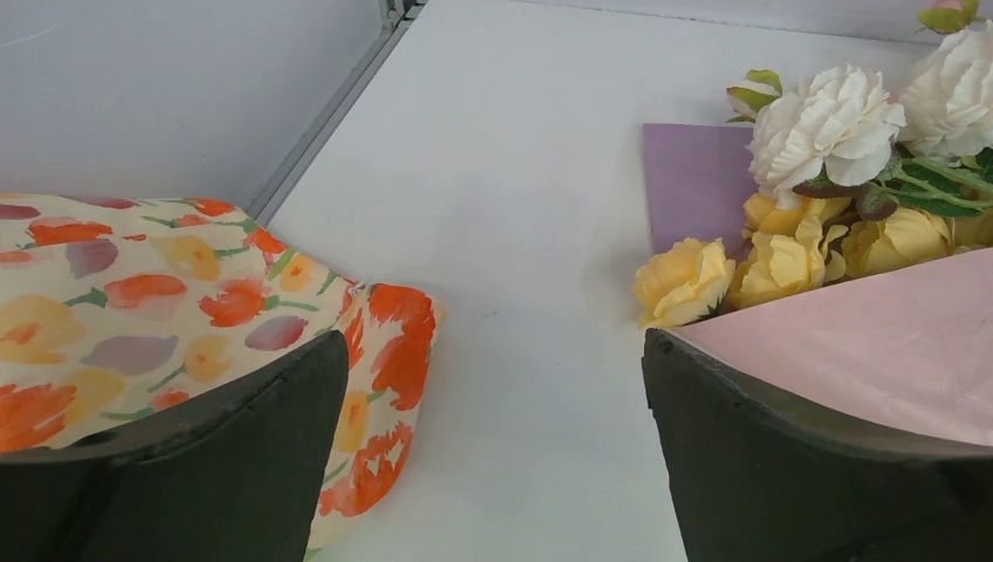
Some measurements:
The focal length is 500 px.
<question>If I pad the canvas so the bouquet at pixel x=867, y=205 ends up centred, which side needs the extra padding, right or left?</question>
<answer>Right</answer>
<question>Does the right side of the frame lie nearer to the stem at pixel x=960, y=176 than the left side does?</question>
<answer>Yes</answer>
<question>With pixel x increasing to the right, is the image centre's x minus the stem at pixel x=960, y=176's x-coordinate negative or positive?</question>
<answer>Negative</answer>
